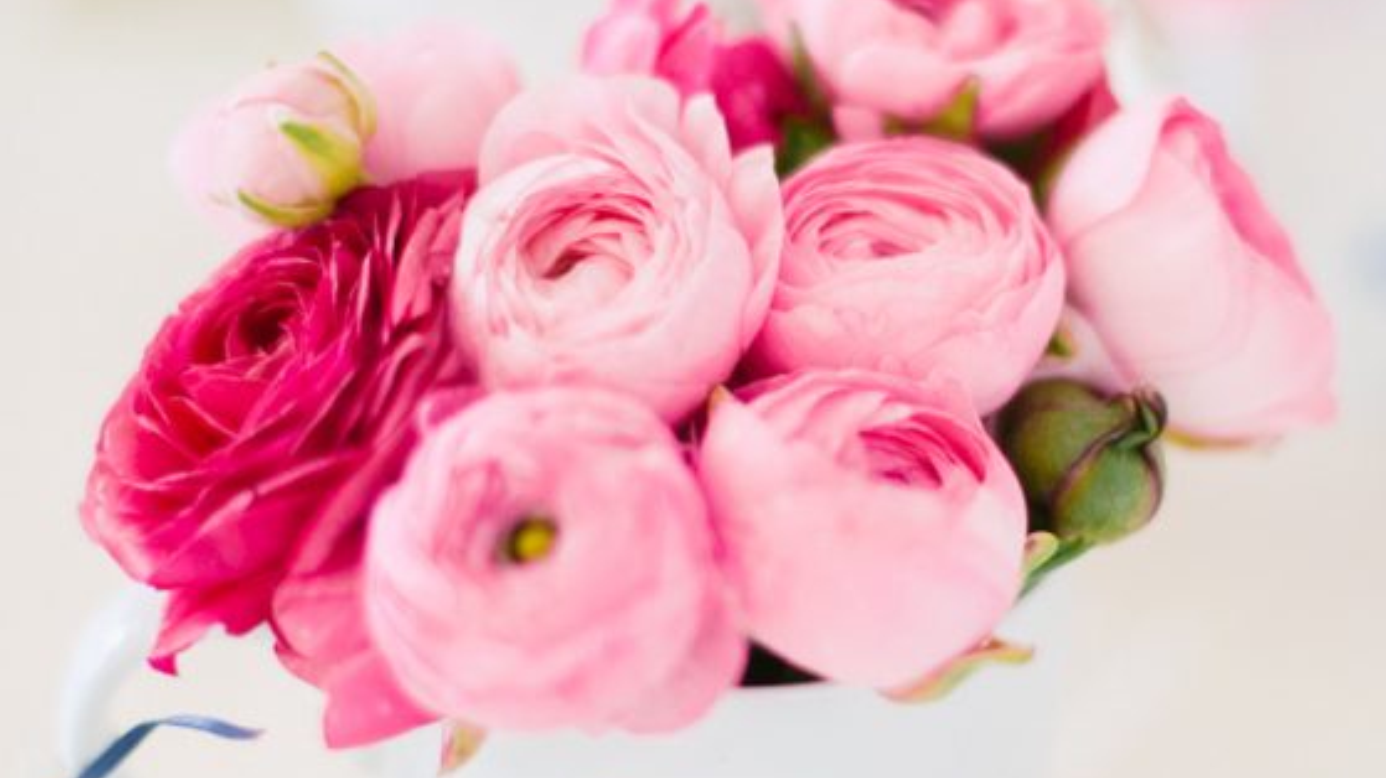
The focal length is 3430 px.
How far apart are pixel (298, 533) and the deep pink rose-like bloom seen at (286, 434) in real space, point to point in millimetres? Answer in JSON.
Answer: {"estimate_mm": 12}
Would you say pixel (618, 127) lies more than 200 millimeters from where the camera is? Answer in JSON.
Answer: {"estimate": true}
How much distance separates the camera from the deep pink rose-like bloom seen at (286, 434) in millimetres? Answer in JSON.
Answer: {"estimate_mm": 380}
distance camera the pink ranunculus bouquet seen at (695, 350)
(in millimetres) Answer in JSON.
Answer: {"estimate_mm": 380}
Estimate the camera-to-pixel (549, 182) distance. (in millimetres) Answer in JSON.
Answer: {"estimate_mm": 388}
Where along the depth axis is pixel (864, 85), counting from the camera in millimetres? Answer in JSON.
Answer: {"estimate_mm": 426}
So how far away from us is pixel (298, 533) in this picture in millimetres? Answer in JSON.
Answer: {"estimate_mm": 383}
